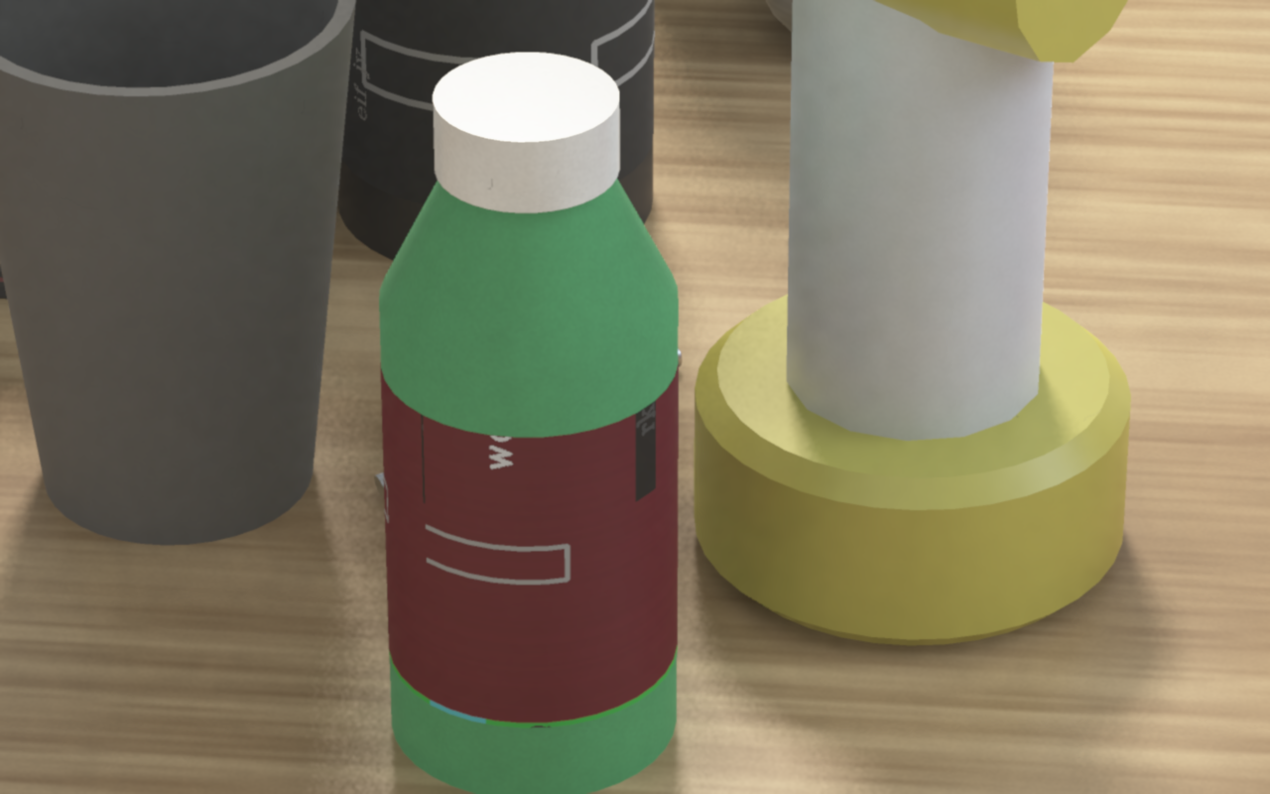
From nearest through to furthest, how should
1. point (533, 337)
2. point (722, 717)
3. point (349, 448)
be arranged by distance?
point (533, 337) < point (722, 717) < point (349, 448)

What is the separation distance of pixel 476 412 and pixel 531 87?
5.3 centimetres

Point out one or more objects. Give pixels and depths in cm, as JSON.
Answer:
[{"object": "bottle", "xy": [530, 446], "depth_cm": 87.2}]

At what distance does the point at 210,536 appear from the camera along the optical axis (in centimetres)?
97.6

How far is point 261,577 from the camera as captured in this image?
967 mm

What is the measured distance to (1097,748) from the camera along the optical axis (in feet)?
3.026

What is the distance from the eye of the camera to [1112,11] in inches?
35.82

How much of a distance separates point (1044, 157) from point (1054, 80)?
0.660 ft

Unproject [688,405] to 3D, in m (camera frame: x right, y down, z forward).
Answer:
(0.010, 0.002, 1.017)

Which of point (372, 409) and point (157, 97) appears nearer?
point (157, 97)

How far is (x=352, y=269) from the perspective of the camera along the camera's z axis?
3.478ft

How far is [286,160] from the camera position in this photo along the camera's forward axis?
93.6 cm

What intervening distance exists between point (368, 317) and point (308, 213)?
98 mm

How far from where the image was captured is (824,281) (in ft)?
3.061

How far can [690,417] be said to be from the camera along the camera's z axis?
3.325ft

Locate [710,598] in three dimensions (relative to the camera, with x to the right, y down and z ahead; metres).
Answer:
(0.014, 0.036, 0.961)

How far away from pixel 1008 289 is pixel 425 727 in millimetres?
126

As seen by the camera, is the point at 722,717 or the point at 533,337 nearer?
the point at 533,337
